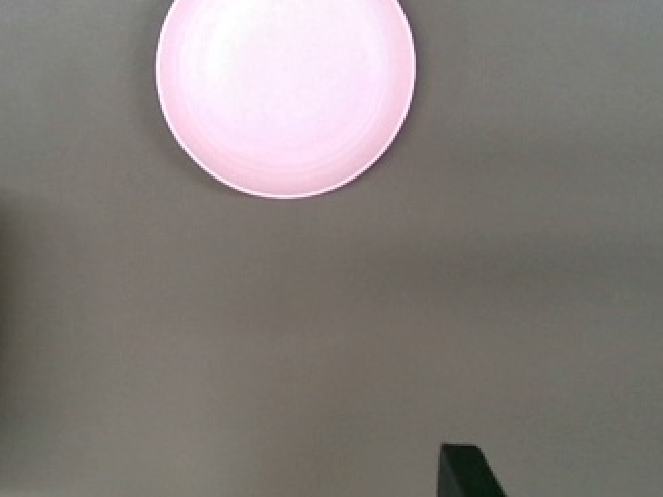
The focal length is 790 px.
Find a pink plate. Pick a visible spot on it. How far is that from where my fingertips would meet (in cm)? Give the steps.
Where the fingertips would meet: at (206, 492), depth: about 16.4 cm
Pink plate: at (288, 67), depth: about 62.5 cm
Forward = object depth - fingertip depth = 62.5 - 16.4 = 46.1 cm
Right of the fingertips: about 3.7 cm
Down from the fingertips: about -16.3 cm
Distance = sqrt(forward^2 + right^2 + down^2) = sqrt(46.1^2 + 3.7^2 + (-16.3)^2) = 49.0 cm
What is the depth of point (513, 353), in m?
0.67
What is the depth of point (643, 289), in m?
0.66
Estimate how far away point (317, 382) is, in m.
0.68
